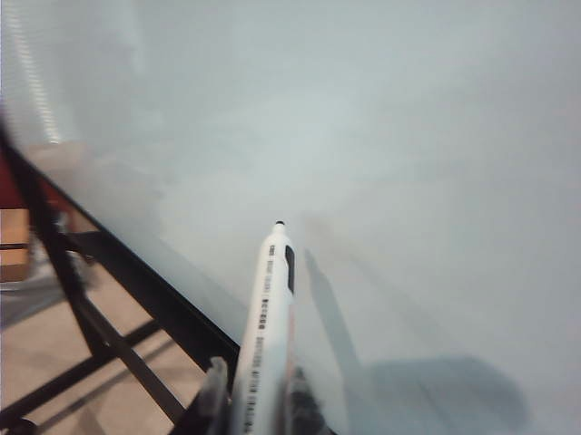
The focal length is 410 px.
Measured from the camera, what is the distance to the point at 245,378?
0.305 feet

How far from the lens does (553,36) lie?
133 mm

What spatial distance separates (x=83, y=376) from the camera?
5.639 ft

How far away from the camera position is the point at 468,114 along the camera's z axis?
16.1cm

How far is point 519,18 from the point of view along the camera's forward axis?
0.137m

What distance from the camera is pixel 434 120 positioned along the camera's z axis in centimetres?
17.2

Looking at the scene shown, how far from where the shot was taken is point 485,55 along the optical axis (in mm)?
150

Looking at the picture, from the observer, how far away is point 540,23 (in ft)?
0.440

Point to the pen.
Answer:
(268, 317)
